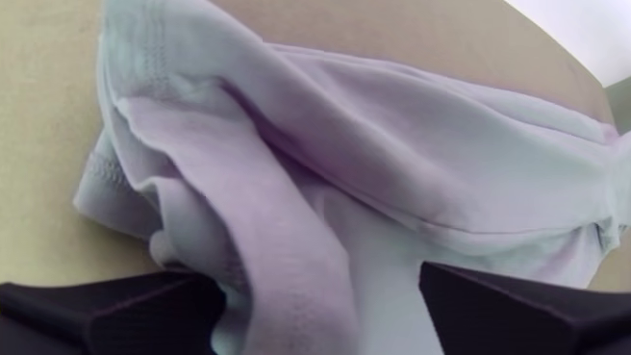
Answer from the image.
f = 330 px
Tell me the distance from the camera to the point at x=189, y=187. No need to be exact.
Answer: around 9cm
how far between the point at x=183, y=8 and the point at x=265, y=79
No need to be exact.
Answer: around 4cm
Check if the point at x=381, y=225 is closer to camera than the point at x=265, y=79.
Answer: no
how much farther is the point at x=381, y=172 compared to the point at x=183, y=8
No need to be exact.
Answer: around 3cm
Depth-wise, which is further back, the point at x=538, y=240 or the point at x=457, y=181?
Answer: the point at x=538, y=240
